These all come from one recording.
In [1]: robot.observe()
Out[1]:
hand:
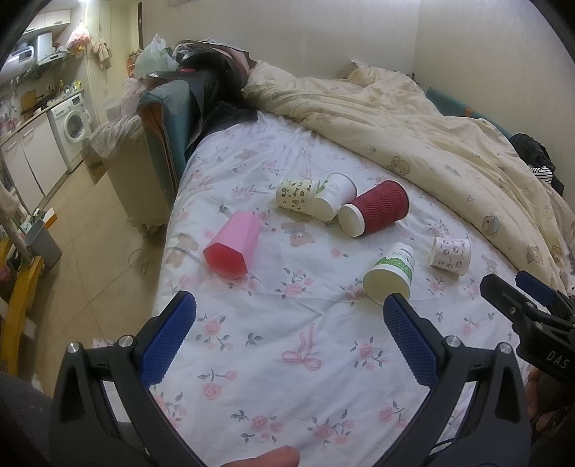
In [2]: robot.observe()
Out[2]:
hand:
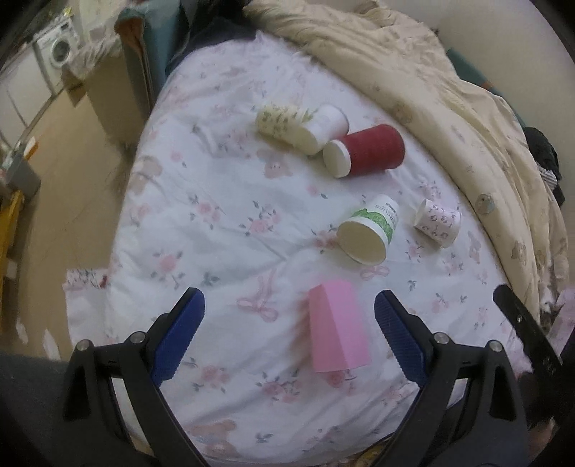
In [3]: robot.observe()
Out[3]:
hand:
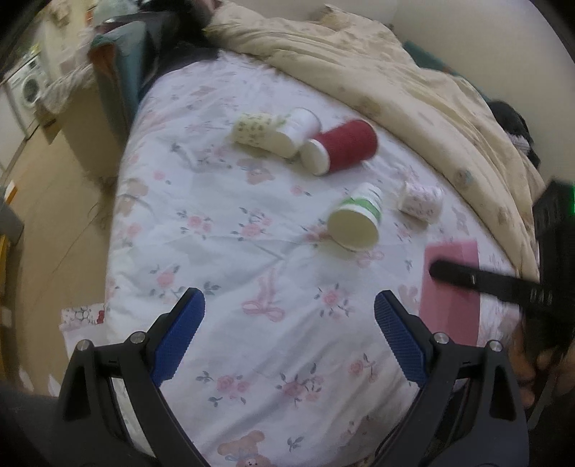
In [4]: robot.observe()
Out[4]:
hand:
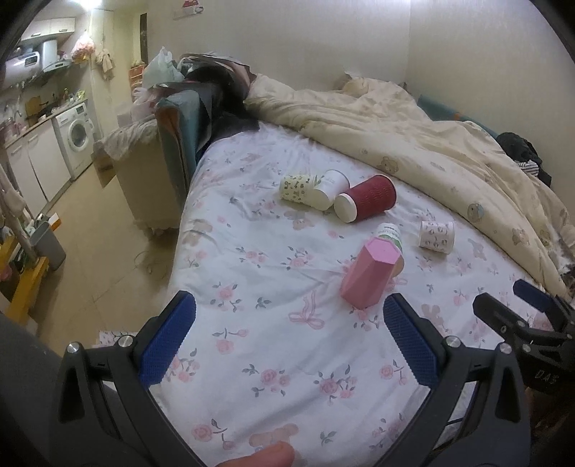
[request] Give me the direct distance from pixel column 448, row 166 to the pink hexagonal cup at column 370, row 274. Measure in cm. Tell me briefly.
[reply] Roughly 55.5 cm in a straight line.
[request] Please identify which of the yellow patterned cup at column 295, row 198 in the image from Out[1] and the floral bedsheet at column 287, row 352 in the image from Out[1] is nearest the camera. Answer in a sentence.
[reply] I'd say the floral bedsheet.
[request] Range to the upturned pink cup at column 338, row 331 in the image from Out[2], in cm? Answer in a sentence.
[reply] That's 19.0 cm.
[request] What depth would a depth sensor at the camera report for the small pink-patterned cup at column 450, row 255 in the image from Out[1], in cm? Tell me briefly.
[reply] 30.7 cm or so.
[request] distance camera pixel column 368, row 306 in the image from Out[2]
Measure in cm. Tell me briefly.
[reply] Estimated at 26.8 cm.
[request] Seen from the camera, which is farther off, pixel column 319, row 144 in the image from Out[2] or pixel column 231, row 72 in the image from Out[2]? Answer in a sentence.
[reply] Pixel column 231, row 72 in the image from Out[2] is deeper.
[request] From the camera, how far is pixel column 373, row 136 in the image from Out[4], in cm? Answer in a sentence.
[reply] I'd say 62.9 cm.
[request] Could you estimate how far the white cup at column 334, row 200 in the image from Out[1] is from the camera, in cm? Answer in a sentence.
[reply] The depth is 37.4 cm.
